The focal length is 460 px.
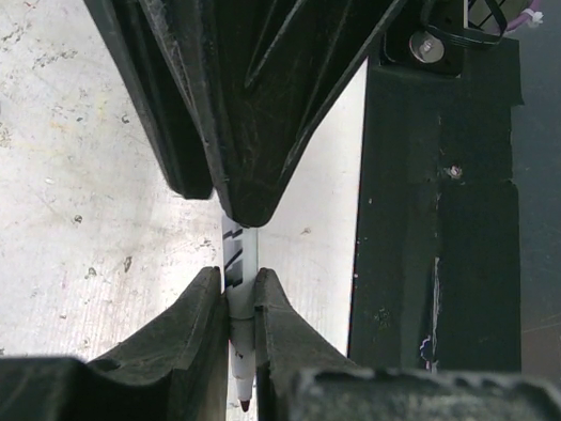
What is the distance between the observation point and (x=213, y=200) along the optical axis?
0.324 metres

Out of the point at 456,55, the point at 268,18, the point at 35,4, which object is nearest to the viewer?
the point at 268,18

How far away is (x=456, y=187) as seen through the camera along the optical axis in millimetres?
366

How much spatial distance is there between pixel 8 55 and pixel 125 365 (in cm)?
32.6

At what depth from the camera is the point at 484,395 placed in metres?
0.034

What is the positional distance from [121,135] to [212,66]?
0.252 meters

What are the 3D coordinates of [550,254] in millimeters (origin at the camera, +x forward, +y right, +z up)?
(371, 212, -35)

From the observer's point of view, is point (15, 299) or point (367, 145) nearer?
point (15, 299)

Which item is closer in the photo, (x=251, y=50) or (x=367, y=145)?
(x=251, y=50)

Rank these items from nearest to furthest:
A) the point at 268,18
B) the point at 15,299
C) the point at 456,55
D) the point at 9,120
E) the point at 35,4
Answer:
the point at 268,18, the point at 15,299, the point at 9,120, the point at 35,4, the point at 456,55

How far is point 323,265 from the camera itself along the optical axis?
0.331 m

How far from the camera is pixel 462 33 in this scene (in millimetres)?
397

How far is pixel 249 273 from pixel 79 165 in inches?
8.88

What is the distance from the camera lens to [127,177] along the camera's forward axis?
31.5 centimetres

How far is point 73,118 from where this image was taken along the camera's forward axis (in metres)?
0.316

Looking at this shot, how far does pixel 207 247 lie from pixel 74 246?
8.8 centimetres

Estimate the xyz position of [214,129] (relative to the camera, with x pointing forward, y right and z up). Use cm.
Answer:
(9.9, -1.4, 1.7)

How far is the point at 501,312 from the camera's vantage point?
350 mm

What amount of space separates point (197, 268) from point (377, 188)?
0.147 metres

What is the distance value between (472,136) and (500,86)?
57 mm

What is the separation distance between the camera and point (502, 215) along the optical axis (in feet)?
1.211

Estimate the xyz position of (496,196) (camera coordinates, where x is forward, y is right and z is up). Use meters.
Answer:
(0.372, 0.169, 0.011)

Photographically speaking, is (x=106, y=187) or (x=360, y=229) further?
(x=360, y=229)
